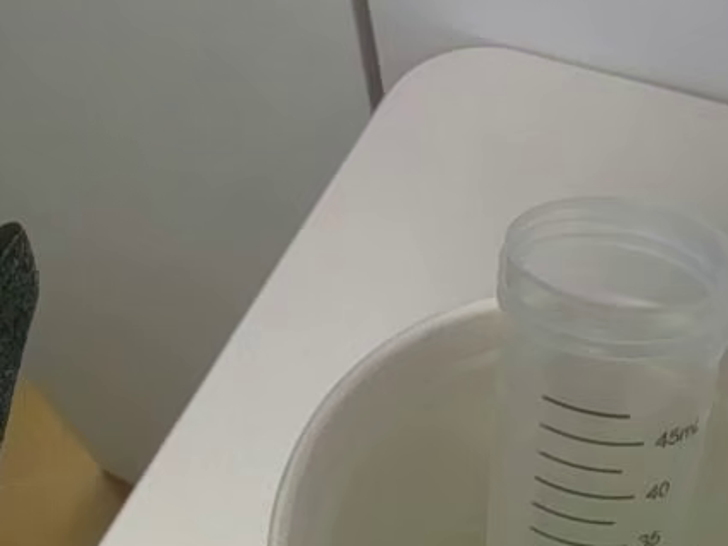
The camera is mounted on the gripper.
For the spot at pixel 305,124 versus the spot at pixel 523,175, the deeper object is the spot at pixel 305,124.
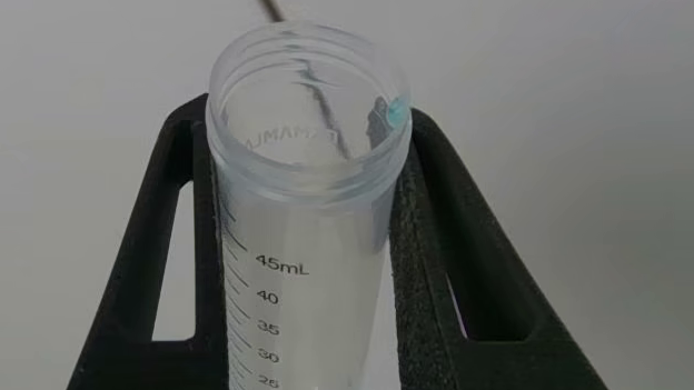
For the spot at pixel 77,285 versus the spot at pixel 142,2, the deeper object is the spot at pixel 77,285.
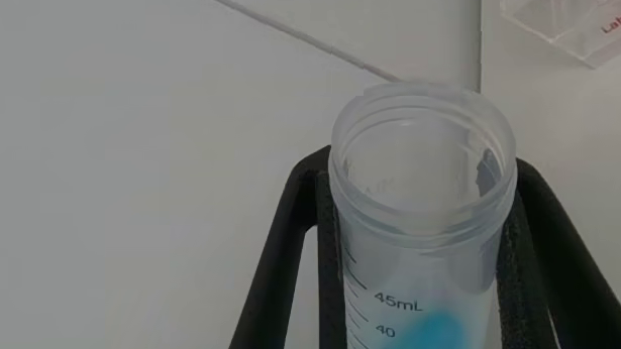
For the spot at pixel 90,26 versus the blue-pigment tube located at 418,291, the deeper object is the spot at pixel 90,26.
